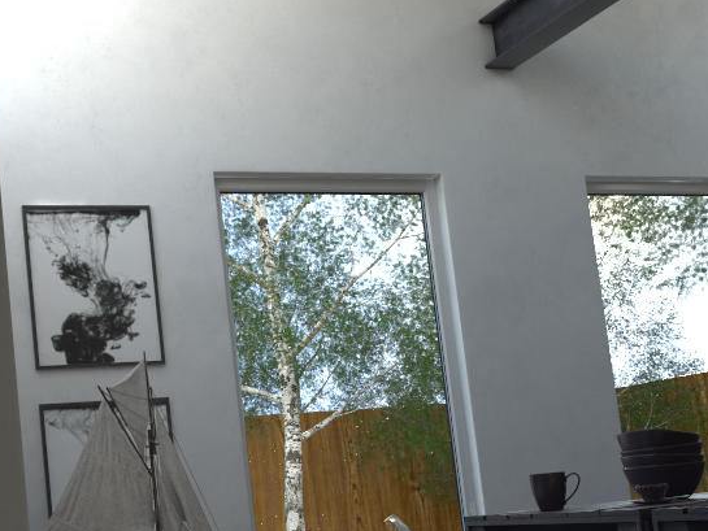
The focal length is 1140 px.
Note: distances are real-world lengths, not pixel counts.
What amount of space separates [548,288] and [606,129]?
31.3 inches

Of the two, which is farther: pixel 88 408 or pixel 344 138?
pixel 344 138

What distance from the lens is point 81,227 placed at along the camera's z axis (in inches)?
156

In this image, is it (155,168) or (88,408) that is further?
(155,168)

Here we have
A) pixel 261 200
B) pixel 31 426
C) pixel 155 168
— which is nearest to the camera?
pixel 31 426

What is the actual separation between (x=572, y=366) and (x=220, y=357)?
153 cm

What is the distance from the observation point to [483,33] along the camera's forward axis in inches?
197

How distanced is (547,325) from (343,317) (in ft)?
2.88

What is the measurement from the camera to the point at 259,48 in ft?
14.7

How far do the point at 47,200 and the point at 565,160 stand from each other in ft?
7.35

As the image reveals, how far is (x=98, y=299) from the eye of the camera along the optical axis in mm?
3933

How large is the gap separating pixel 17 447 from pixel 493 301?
9.81 ft

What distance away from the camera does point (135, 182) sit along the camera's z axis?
4.11m

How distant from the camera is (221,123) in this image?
4331 millimetres

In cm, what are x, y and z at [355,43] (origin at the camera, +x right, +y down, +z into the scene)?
(0, -87, 469)

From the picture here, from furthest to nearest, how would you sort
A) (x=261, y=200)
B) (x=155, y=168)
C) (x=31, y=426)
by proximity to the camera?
(x=261, y=200)
(x=155, y=168)
(x=31, y=426)

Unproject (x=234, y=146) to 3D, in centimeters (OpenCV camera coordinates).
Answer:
(-45, -45, 433)

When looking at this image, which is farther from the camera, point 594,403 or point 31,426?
point 594,403

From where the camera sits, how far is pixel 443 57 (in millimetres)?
4873

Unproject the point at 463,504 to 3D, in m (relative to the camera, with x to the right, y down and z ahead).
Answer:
(0.42, 0.94, 4.52)

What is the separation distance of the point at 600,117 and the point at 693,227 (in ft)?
2.20

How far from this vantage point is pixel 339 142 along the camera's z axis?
14.9 feet

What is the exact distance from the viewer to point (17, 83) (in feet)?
13.1
